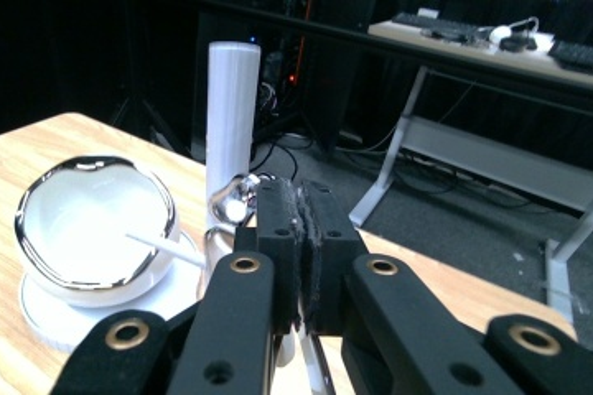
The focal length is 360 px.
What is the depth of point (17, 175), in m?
0.487
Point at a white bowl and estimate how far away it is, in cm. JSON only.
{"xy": [94, 201], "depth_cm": 34.1}
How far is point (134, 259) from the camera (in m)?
0.356
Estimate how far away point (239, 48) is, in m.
0.130
